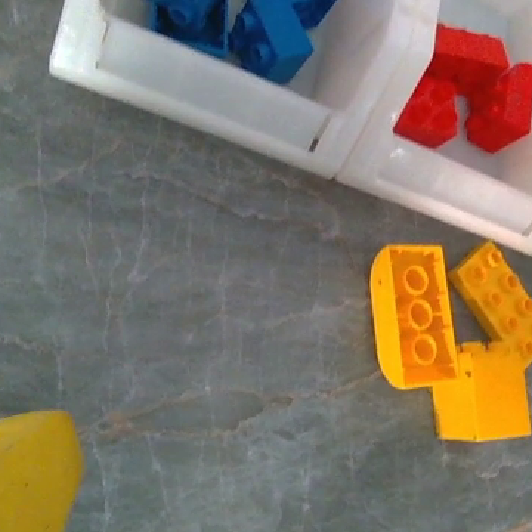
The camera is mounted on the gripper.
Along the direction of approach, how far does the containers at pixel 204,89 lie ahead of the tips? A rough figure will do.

The containers at pixel 204,89: 16 centimeters.

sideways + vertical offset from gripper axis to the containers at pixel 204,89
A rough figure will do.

Shift 6 centimeters to the left and 2 centimeters up.

